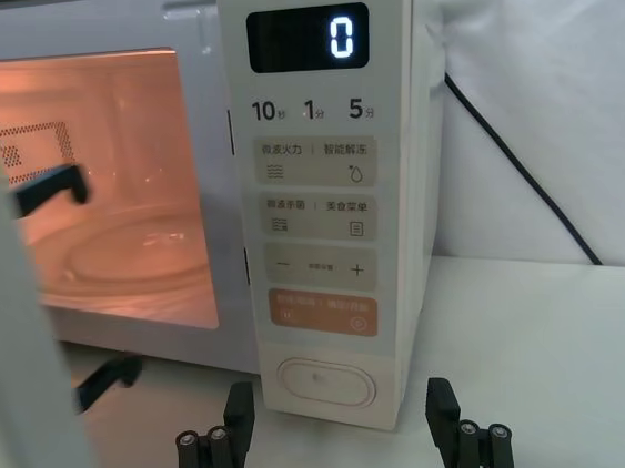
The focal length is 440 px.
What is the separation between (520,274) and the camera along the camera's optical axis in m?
0.452

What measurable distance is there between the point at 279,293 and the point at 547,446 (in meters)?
0.183

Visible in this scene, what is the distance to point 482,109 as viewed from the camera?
0.445m

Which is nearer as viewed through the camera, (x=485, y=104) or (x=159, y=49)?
(x=159, y=49)

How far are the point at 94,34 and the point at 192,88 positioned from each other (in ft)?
0.184

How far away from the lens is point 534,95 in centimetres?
42.1

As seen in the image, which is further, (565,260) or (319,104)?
(565,260)

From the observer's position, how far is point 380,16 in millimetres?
172

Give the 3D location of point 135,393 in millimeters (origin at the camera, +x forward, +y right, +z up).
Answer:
(309, -126, -114)

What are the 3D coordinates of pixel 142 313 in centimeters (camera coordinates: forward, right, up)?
(29.8, -11.6, -5.4)

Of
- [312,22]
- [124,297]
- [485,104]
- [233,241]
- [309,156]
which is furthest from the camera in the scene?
[485,104]

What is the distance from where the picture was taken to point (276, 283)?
0.757ft

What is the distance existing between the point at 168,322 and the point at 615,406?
295 millimetres

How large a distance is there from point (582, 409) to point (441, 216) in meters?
0.268

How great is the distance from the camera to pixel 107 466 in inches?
9.91

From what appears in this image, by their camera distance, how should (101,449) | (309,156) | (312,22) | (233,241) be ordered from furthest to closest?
(101,449) → (233,241) → (309,156) → (312,22)

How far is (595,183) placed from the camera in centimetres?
43.1

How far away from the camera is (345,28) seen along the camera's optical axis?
0.582ft

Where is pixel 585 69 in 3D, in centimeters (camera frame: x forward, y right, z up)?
(39.7, 24.9, 15.0)

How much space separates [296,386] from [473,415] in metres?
0.118

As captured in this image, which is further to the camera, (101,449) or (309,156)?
(101,449)

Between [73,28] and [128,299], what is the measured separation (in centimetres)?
18.2

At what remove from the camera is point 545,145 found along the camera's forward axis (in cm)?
43.5
